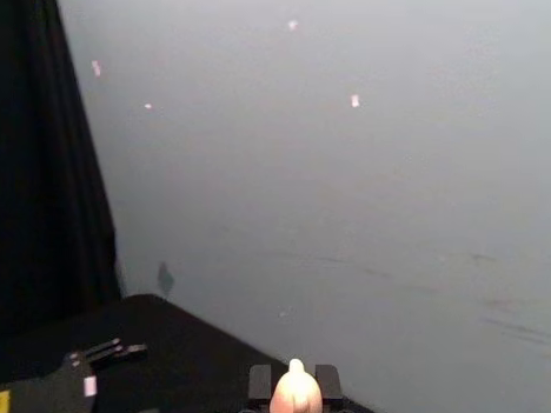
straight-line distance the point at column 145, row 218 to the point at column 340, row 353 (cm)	48.6
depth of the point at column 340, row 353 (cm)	56.6
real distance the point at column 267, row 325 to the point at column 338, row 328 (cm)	14.1
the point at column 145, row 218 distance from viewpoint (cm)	88.6
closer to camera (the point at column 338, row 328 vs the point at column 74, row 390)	point at column 74, row 390
